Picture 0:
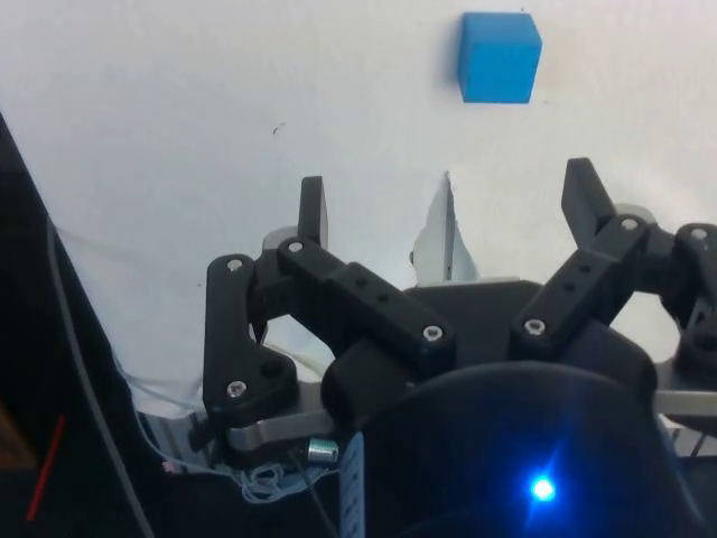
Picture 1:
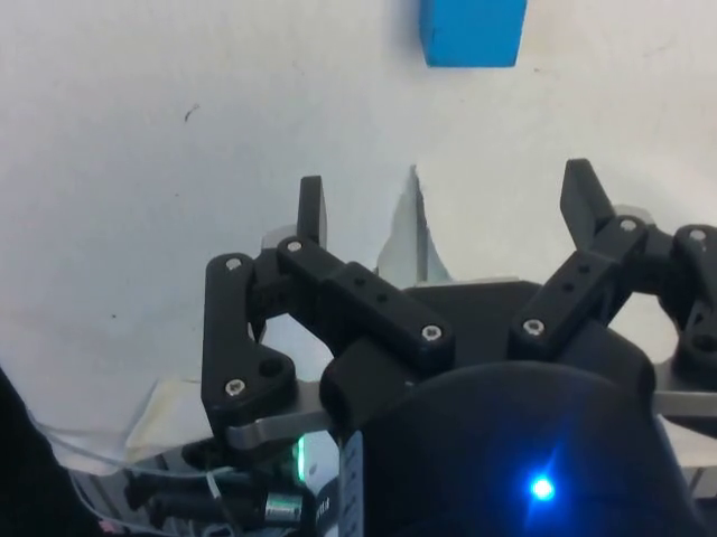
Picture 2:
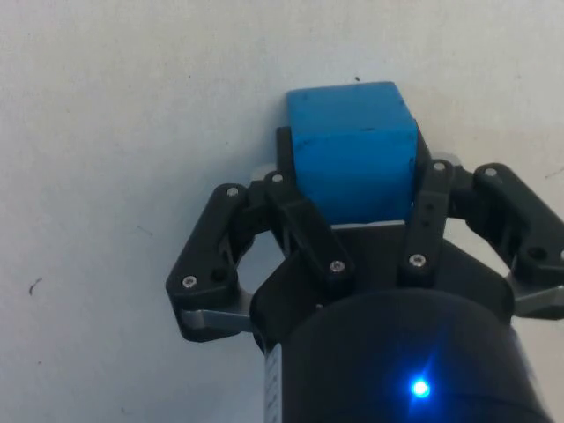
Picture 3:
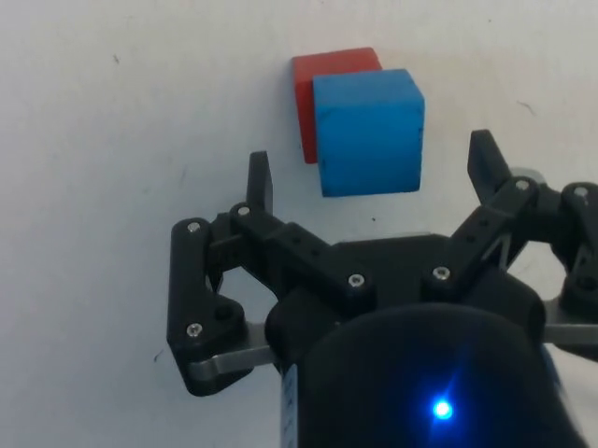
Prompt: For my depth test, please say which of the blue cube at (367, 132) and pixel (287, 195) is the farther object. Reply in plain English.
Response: Of the blue cube at (367, 132) and pixel (287, 195), the one farther from the camera is pixel (287, 195).

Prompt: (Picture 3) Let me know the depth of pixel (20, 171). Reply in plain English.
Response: The distance from the camera to pixel (20, 171) is 38.2 centimetres.

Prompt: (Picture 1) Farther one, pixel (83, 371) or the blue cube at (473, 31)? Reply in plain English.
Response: Of pixel (83, 371) and the blue cube at (473, 31), the one with the larger depth is pixel (83, 371).

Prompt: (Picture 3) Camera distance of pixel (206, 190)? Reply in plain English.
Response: From where the picture was taken, pixel (206, 190) is about 39.2 centimetres away.

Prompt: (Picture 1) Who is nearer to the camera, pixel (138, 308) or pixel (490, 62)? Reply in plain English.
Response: Comparing pixel (138, 308) with pixel (490, 62), the nearer to the camera is pixel (490, 62).

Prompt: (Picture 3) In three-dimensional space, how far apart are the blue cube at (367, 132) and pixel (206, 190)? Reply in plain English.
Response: distance from the blue cube at (367, 132) to pixel (206, 190) is roughly 17.4 centimetres

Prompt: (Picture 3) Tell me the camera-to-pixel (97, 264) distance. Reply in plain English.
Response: The range from the camera to pixel (97, 264) is 42.4 centimetres.

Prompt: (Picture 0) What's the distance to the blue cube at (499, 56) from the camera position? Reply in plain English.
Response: In camera coordinates, the blue cube at (499, 56) has a depth of 48.3 centimetres.

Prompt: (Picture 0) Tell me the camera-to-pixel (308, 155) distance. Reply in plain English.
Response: Relative to the camera, pixel (308, 155) sits at a depth of 60.4 centimetres.

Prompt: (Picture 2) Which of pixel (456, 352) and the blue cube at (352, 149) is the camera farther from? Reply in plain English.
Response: For pixel (456, 352) versus the blue cube at (352, 149), the deeper object is the blue cube at (352, 149).

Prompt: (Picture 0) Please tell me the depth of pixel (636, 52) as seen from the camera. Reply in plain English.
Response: Relative to the camera, pixel (636, 52) sits at a depth of 53.7 centimetres.

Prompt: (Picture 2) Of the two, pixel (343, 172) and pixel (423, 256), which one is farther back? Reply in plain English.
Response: Given pixel (343, 172) and pixel (423, 256), the farther one from the lens is pixel (343, 172).

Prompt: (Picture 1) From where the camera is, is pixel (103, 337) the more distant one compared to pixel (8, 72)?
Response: yes

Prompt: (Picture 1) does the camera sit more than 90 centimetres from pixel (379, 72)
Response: no

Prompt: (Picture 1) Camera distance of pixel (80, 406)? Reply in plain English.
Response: In camera coordinates, pixel (80, 406) has a depth of 66.4 centimetres.

